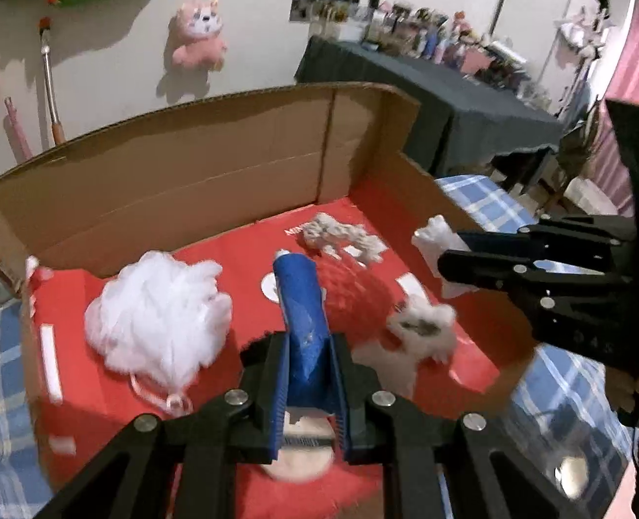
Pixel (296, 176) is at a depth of 27.9cm.
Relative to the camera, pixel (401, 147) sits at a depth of 28.3cm.
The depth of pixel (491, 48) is 110.5cm.
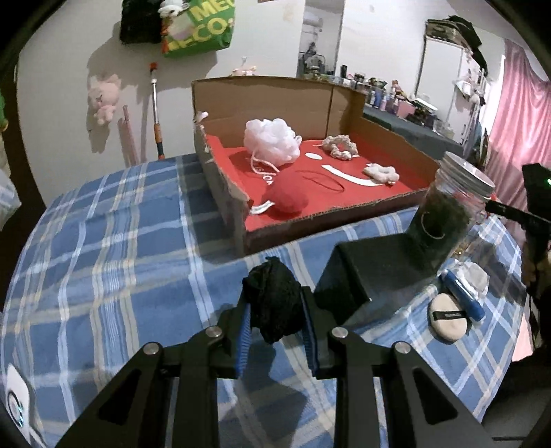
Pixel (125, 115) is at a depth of 71.9cm.
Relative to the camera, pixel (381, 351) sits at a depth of 6.8cm.
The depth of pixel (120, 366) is 10.1cm.
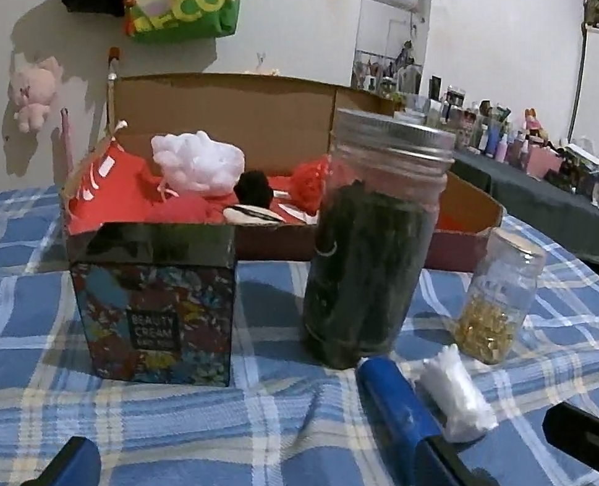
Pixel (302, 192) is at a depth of 39.5cm.
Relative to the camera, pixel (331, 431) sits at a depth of 14.3cm.
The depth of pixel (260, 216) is 31.9cm.
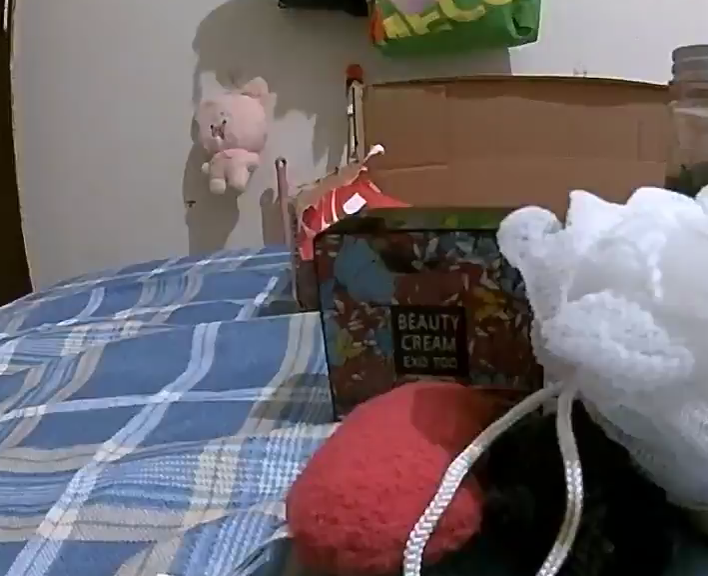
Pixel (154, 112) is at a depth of 141.8cm.
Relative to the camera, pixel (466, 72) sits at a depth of 128.6cm.
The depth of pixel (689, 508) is 10.7cm.
